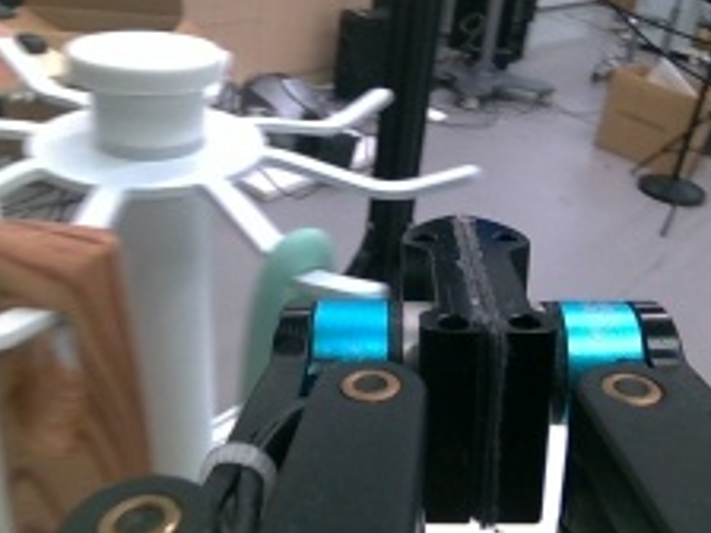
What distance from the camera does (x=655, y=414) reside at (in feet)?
0.22

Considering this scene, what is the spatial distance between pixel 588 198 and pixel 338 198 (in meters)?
0.98

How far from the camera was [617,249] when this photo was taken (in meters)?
2.28

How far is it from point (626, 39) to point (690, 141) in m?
2.17

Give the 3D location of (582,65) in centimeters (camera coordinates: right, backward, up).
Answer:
(147.7, -433.5, 131.0)

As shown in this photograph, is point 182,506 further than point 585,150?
No

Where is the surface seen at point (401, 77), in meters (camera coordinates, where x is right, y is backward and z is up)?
(0.096, -1.385, 0.386)

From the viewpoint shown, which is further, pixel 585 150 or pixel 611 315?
pixel 585 150

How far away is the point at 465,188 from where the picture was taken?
259.2cm

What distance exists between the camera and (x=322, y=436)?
0.06 m

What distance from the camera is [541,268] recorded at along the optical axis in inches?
83.95

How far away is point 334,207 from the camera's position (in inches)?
93.23

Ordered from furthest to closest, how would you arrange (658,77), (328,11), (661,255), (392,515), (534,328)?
(328,11), (658,77), (661,255), (534,328), (392,515)

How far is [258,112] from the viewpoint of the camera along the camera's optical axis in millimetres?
2480

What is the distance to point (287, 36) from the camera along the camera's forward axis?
3073mm

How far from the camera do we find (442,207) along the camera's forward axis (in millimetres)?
2431

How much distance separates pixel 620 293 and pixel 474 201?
0.67 meters

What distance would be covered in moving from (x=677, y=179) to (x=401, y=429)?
299.2 cm

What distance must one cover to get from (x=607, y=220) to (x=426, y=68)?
1.35 m

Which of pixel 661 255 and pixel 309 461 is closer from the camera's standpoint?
pixel 309 461

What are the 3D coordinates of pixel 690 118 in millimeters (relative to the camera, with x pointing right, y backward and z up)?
(1356, -2680, 597)

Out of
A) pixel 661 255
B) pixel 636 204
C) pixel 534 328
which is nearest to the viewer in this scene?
pixel 534 328

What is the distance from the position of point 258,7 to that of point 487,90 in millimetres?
1249
